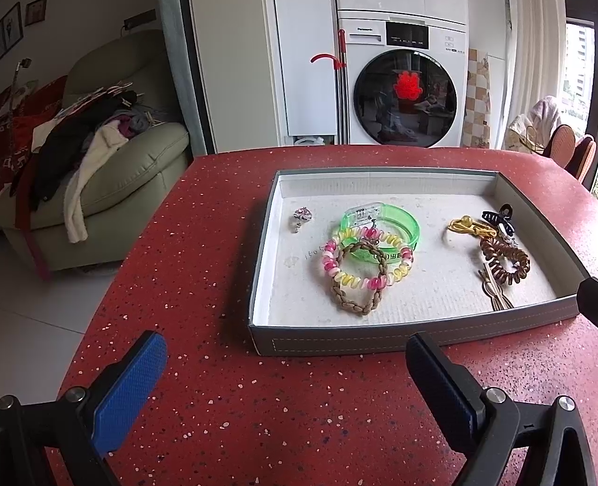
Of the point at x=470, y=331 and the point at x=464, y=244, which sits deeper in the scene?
the point at x=464, y=244

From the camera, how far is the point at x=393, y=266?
9.2 in

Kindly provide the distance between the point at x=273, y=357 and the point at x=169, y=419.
3.3 in

